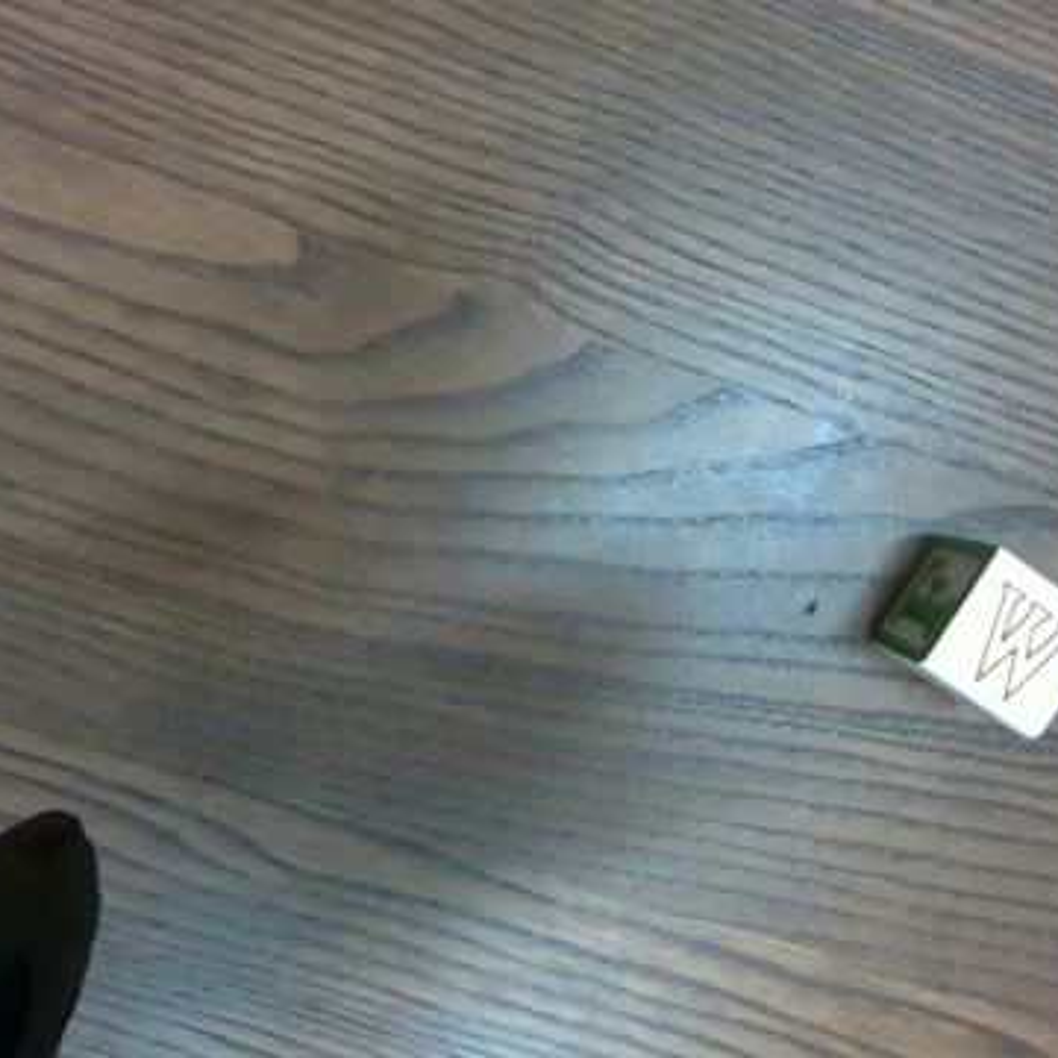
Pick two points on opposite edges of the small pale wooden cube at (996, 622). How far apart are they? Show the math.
Actual size: about 3.0 cm
Edges: (950, 692), (1031, 570)
Size in the image = sqrt((1031 - 950)^2 + (692 - 570)^2) = 146 px
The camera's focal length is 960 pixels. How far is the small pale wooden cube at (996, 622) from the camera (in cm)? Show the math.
Distance = focal length * actual size / size in the image = 960 * 3.0 / 146 = 19.7 cm
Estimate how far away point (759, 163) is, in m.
0.215
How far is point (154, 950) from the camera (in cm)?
21.3
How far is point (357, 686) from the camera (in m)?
0.214
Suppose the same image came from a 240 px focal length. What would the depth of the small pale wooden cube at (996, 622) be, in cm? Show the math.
Distance = focal length * actual size / size in the image = 240 * 3.0 / 146 = 4.9 cm
